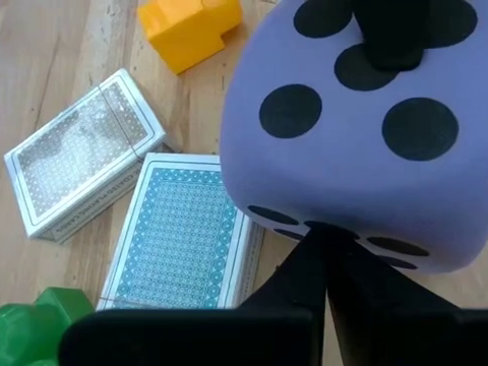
hey, in this photo is the teal card pack at pixel [181, 244] on the left or right side of the white card pack at pixel [84, 153]?
[a] right
[b] left
[a]
Is the white card pack at pixel [84, 153] narrower than a width of 22 centimetres?
[a] Yes
[b] No
[a]
Which direction in the image, down or up, should the white card pack at pixel [84, 153] be moved toward the teal card pack at pixel [181, 244]?
[a] up
[b] down
[b]
